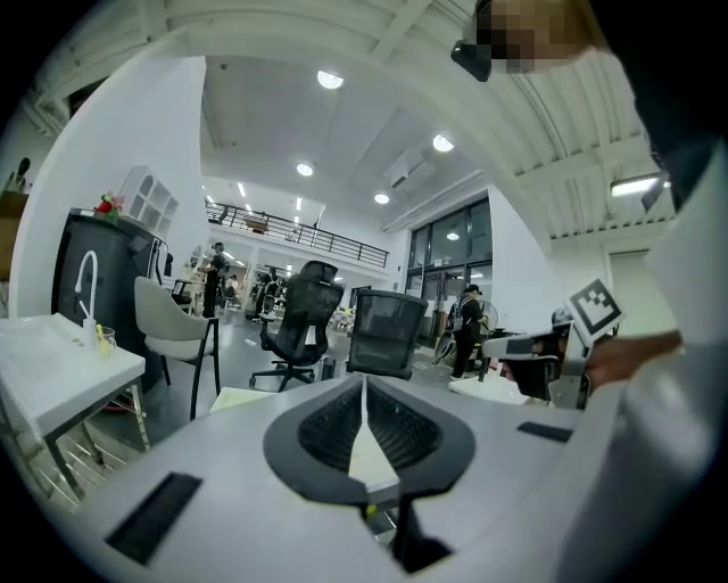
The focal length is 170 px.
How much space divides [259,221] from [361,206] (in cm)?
410.9

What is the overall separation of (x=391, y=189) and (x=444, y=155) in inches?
94.62

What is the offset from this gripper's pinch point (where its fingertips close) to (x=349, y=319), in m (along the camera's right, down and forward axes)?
(-0.201, 0.362, 2.398)

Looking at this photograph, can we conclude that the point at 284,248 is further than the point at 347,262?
No

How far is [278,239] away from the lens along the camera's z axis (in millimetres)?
5418

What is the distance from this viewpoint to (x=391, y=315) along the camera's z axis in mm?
1176

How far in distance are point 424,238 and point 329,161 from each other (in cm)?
438.6

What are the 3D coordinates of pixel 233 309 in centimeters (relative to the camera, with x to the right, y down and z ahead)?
(-414.4, 57.2, 474.5)

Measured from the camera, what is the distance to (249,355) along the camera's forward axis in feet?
6.20

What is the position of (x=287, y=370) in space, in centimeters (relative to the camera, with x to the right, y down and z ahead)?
(-69.7, 73.3, 142.8)

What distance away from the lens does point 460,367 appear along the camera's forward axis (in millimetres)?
2424

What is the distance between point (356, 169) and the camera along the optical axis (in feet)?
17.39

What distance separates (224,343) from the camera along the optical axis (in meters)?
2.03

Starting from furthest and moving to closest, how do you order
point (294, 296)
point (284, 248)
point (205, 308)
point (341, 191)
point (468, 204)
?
point (341, 191)
point (284, 248)
point (468, 204)
point (205, 308)
point (294, 296)

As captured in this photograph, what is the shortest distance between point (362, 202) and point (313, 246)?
280.3 centimetres

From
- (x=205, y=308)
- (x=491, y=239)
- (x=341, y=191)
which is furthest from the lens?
(x=341, y=191)

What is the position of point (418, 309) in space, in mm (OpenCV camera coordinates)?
(378, 122, 1139)

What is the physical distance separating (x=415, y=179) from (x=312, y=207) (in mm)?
4109

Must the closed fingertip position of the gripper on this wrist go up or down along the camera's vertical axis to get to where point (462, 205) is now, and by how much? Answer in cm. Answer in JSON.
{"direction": "up", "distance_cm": 269.5}

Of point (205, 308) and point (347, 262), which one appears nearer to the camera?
point (205, 308)

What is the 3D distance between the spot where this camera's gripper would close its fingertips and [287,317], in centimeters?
129.9

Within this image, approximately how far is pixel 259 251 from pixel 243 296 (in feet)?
5.50

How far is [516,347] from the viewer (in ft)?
0.54

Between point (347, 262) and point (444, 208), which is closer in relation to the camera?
point (444, 208)

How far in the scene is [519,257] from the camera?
9.305 feet

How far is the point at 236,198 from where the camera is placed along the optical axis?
5493 millimetres

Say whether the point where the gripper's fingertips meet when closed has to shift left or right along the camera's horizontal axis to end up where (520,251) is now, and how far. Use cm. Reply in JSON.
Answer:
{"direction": "right", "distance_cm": 331.6}
